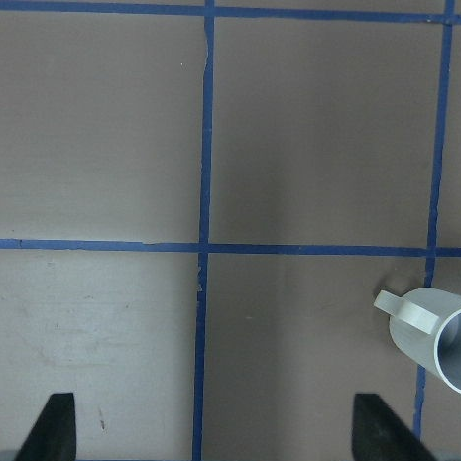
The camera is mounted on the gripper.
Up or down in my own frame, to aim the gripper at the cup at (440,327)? To aim directly at the cup at (440,327), the end effector must shift, in its own frame, down.
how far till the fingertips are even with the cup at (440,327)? Close to 23.3 cm.
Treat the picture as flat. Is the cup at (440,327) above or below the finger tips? The cup at (440,327) appears above the finger tips in the picture.
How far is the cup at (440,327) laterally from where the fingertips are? Roughly 21.4 cm to the right for the cup at (440,327).
